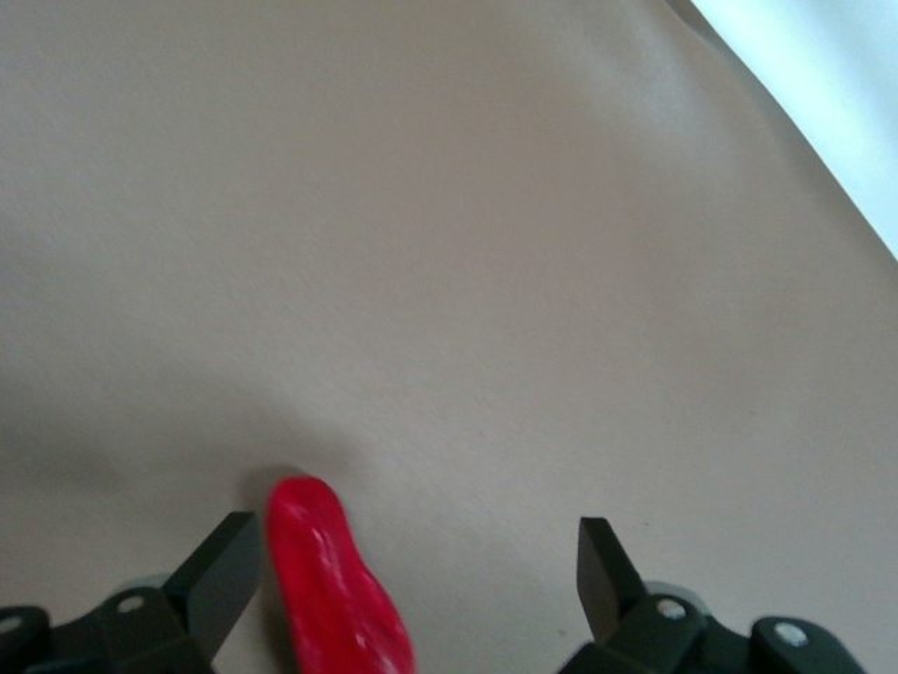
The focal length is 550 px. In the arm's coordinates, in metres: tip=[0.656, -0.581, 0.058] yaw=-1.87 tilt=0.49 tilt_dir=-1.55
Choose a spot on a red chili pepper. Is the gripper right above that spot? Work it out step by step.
Red chili pepper: pixel (347, 628)
Going straight down, the gripper lands at: (359, 506)
Gap right in the picture: about -0.014 m
Gap up in the picture: about -0.033 m
Picture right, in the arm's axes = (cos(yaw), sin(yaw)) = (cos(-1.87), sin(-1.87)) = (-0.295, -0.956)
Picture up, in the arm's axes = (-sin(yaw), cos(yaw)) = (0.956, -0.295)
Move = gap right * picture right + gap up * picture up = -0.014 * (-0.295, -0.956) + (-0.033) * (0.956, -0.295) = (-0.027, 0.023) m
Goal = tip + move = (0.656, -0.581) + (-0.027, 0.023) = (0.629, -0.558) m
Length of the move = sqrt((-0.027)^2 + 0.023^2) = 0.035 m
Lined up (within 0.02 m)? 0.035 >= 0.02, so no
